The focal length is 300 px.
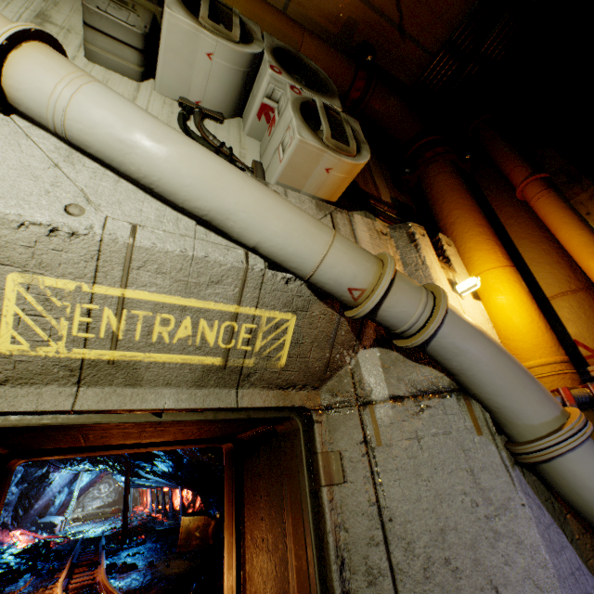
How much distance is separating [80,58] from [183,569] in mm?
10347

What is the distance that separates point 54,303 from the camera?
1415 millimetres

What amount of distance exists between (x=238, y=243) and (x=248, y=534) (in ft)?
8.69

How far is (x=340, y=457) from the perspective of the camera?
2002 mm

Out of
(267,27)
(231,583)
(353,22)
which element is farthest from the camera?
(353,22)

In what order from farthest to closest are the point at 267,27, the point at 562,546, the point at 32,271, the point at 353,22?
1. the point at 353,22
2. the point at 267,27
3. the point at 562,546
4. the point at 32,271

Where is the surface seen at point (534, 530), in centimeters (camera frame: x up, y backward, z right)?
(-132, -169, 135)

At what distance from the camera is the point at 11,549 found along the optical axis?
11.8 meters

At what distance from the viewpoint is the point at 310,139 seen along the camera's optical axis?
7.43 feet

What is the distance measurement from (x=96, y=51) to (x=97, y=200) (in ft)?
5.85

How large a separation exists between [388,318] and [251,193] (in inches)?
42.2

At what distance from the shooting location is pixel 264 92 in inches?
105

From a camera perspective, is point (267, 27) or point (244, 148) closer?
point (244, 148)

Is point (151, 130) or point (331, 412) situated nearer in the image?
point (151, 130)

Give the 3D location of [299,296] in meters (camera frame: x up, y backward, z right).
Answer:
(0.00, -1.98, 0.02)

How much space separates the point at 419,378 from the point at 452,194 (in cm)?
233

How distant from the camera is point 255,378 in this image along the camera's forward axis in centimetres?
197

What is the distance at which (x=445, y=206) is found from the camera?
3396 millimetres

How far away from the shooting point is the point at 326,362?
220cm

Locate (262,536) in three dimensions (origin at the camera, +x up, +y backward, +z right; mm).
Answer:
(-2004, -2480, -291)

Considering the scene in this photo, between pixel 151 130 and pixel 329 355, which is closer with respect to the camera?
pixel 151 130

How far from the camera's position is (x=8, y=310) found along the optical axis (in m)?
1.35
